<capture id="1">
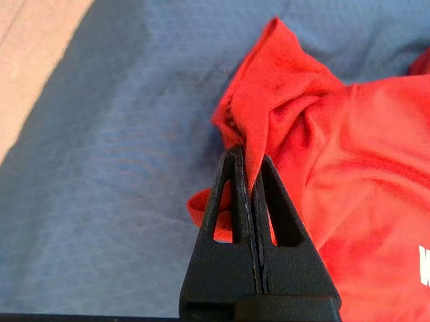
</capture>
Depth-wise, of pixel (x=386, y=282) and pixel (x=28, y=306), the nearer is pixel (x=28, y=306).
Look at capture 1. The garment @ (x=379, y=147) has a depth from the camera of 17.5 cm.
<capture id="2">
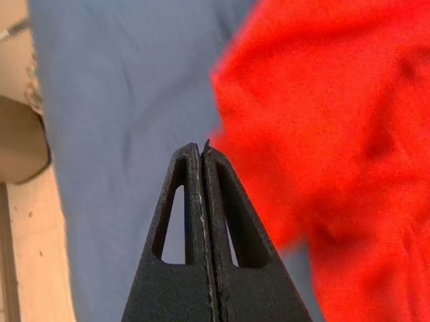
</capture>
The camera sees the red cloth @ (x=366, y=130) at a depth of 18.2 cm.
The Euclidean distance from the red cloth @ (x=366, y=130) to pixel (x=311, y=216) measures 4.9 cm.
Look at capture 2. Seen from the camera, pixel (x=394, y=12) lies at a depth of 19.2 cm.
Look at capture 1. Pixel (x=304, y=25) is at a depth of 19.1 cm.
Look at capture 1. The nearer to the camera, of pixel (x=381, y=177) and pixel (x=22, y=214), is pixel (x=22, y=214).
